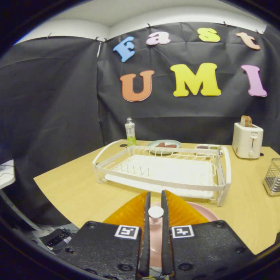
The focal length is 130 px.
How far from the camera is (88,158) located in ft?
2.223

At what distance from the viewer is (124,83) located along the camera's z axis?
96.0cm

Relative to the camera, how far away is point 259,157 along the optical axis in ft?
1.306

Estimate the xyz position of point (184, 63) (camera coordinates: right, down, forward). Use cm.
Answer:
(31.1, -67.0, 72.9)

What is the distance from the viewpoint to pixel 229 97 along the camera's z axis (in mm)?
645

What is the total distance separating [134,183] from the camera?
34.8 centimetres

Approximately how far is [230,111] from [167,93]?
48.0 cm

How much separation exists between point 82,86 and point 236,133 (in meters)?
1.192

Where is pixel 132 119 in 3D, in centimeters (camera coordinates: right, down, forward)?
(-6.1, -18.8, 102.0)

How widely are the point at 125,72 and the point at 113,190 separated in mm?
1034

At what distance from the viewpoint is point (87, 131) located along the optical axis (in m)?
1.008

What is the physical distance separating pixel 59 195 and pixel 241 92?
1161 mm

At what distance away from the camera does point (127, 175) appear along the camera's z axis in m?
0.329

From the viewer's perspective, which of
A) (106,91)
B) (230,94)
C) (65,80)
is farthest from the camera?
(106,91)

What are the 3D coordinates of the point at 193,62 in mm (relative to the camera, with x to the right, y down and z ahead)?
(373, -673, 697)

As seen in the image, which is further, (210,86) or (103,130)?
(103,130)

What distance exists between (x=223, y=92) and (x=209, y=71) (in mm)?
205

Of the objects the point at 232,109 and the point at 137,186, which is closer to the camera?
the point at 137,186

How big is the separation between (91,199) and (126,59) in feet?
3.865

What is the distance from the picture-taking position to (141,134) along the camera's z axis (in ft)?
3.336

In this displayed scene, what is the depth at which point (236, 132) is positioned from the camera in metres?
0.522

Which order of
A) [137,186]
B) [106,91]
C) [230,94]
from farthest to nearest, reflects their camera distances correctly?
[106,91] > [230,94] > [137,186]

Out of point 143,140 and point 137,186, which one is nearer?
point 137,186
